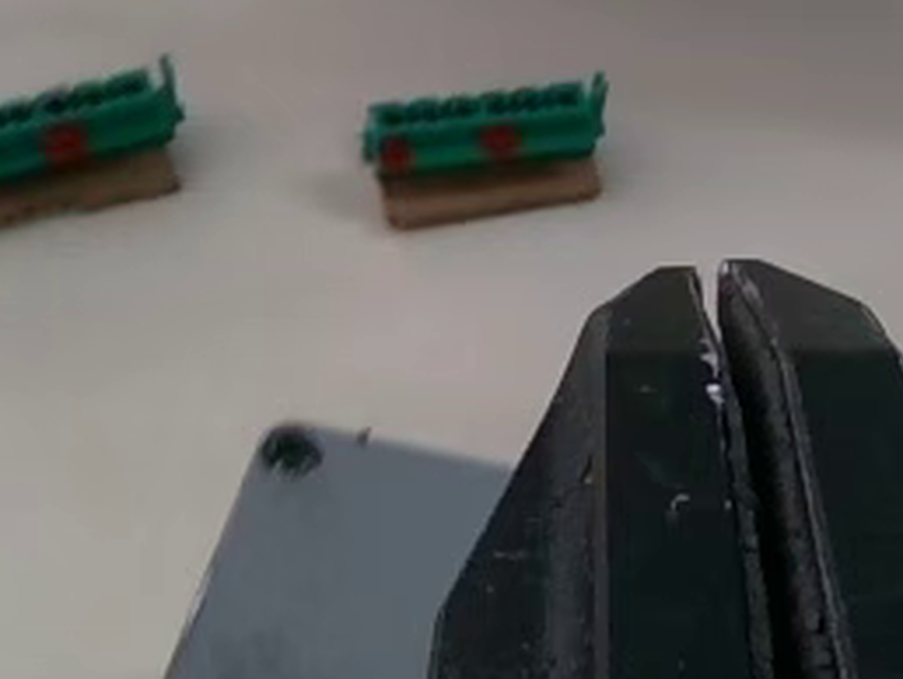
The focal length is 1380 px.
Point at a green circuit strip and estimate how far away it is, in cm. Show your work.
Location: (526, 124)
Edge pixels: (364, 145), (603, 115)
Apparent span = sqrt((603 - 364)**2 + (145 - 115)**2) = 241 px
Actual span ~ 4.5 cm
Depth = focal length * actual span / apparent span = 1380 * 4.5 / 241 = 25.8 cm
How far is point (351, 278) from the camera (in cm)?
24.6
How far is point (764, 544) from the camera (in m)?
0.067
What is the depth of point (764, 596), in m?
0.065
